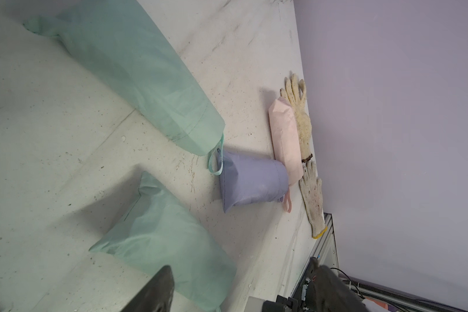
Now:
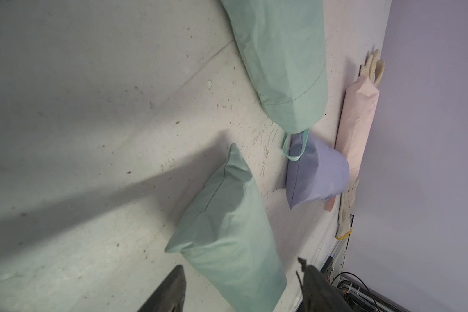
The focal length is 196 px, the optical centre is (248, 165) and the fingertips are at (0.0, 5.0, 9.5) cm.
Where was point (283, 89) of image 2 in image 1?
[177, 129]
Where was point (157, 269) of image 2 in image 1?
[105, 272]
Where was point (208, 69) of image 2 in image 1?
[120, 129]
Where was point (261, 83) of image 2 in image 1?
[162, 129]
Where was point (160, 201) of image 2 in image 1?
[98, 221]
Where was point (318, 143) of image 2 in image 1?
[237, 157]
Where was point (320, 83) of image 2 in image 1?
[208, 117]
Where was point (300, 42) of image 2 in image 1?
[175, 99]
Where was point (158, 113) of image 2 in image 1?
[86, 164]
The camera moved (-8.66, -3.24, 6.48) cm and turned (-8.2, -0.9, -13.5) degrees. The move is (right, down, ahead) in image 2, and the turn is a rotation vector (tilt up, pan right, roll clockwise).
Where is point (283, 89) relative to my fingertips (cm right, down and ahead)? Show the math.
Match in image 1: (177, 129)
Lens distortion: small
Corrected for the turn = (177, 129) rotated by (8.2, 0.9, 13.5) degrees = (192, 83)
Disparity in x = 192 - 283 = -91 px
Pixels from centre = 192 - 248 = -56 px
Depth = (focal length × move right - pixels from centre × move ahead) / disparity = (196 × (-8.66) - (-56) × 6.48) / (-91) = (-1697.36 - (-362.88)) / (-91) = -1334.48 / (-91) = 14.7 cm
Right of the camera ≈ 2.7 cm
Down from the camera ≈ -5.3 cm
Offset = (right, down, depth) - fingertips = (2.7, -5.3, 14.7) - (0.0, 5.0, 9.5) = (2.7, -10.3, 5.2) cm
Would closing now pinch that exact spot? no
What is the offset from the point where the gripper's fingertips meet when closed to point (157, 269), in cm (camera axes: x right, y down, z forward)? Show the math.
Match in image 1: (105, 272)
Lens distortion: small
Corrected for the turn = (105, 272) rotated by (8.2, 0.9, 13.5) degrees = (100, 205)
Disparity in y = 205 - 269 = -64 px
Pixels from centre = 205 - 165 = 40 px
Depth = (focal length × move down - pixels from centre × move ahead) / disparity = (196 × (-3.24) - 40 × 6.48) / (-64) = (-635.04 - 259.2) / (-64) = -894.24 / (-64) = 14.0 cm
Right of the camera ≈ -6.5 cm
Down from the camera ≈ 7.0 cm
Offset = (right, down, depth) - fingertips = (-6.5, 7.0, 14.0) - (0.0, 5.0, 9.5) = (-6.5, 2.0, 4.5) cm
Would closing now pinch that exact spot? no
